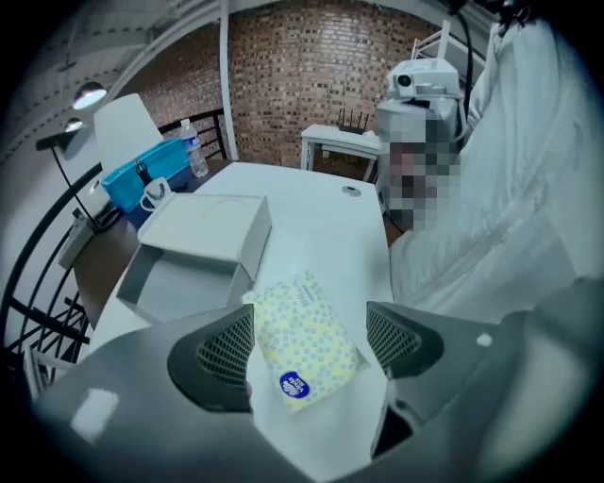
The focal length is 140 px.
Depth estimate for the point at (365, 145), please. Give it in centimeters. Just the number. 115.3
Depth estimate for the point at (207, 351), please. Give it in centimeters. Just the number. 4.1
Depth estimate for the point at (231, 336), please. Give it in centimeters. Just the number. 5.9
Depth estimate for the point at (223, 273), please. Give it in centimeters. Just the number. 24.6
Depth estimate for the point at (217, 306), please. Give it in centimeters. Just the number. 20.7
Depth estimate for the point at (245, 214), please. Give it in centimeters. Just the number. 23.8
